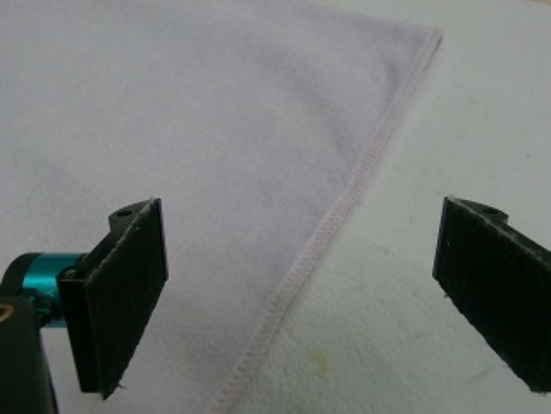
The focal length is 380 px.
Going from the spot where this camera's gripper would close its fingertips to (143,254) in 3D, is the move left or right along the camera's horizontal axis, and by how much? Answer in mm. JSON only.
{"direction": "left", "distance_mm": 36}

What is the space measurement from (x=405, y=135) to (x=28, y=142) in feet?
0.684

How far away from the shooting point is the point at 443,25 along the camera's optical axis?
0.265 metres

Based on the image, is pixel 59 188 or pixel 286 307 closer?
pixel 286 307

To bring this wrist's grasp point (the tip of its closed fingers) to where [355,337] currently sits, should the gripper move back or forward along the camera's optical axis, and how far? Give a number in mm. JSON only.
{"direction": "forward", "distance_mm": 25}

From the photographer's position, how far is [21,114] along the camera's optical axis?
22.0 cm

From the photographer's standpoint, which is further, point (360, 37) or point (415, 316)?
point (360, 37)

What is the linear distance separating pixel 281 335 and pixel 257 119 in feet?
0.396

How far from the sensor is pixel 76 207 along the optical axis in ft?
0.578

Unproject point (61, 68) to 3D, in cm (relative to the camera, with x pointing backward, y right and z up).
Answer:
(-24.9, -14.7, 9.5)

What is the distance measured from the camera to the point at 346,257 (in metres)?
0.157

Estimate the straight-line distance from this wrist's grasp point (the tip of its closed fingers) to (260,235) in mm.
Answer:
53

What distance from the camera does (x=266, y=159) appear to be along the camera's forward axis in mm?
192

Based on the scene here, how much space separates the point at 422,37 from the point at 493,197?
0.138 m

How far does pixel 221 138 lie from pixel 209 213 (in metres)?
0.049

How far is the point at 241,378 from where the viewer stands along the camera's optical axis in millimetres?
130

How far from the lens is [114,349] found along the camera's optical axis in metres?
0.072

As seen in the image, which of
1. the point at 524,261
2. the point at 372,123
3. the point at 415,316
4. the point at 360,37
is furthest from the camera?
the point at 360,37

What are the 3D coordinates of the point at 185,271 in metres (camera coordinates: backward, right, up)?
(-0.155, -0.038, -0.027)

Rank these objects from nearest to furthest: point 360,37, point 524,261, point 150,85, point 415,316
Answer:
point 524,261, point 415,316, point 150,85, point 360,37

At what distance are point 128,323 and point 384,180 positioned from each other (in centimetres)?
13.8

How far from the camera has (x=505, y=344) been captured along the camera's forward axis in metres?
0.076

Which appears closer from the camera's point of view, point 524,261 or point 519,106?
point 524,261

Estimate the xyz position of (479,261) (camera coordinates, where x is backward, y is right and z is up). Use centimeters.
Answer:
(-8.3, 4.5, -1.2)

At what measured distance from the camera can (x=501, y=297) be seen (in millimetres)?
77

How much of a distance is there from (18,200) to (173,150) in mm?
80

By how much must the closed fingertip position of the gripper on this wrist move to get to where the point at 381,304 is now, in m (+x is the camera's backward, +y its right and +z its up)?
(-0.032, 0.036, -0.031)
